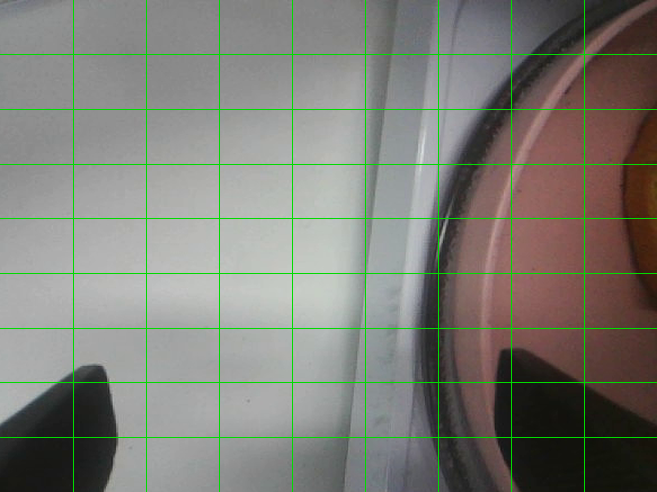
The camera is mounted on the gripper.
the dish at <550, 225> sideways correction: Right 0.088 m.
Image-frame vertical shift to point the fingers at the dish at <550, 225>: Up.
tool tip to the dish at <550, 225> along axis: 0.080 m.
